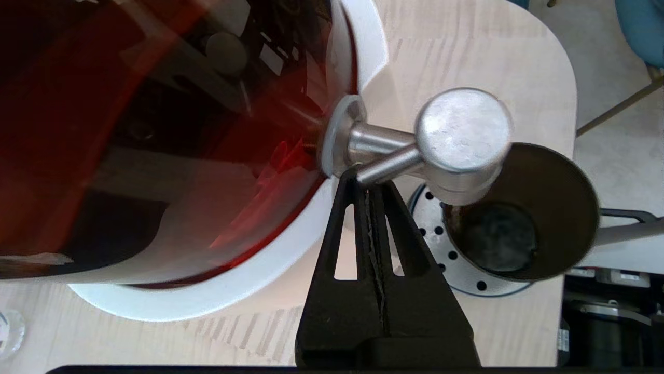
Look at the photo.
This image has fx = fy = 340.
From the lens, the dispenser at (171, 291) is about 140 millimeters away.
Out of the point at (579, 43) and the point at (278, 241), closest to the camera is the point at (278, 241).
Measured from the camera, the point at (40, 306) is 499 millimeters away.
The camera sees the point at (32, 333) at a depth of 489 millimeters.
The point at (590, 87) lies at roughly 1023 millimeters from the camera.
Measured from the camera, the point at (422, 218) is 304 millimeters away.
